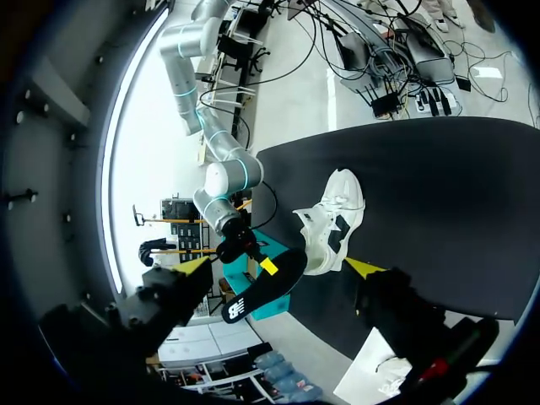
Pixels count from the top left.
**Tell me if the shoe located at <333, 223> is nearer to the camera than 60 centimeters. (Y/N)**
Y

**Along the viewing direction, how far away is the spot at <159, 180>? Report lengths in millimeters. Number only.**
2670

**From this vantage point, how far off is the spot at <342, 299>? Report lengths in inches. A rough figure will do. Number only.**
17

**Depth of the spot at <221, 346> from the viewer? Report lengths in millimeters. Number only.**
2111

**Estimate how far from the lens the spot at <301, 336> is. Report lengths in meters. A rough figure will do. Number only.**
1.64

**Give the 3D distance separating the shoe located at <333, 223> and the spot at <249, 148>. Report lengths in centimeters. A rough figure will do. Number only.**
269

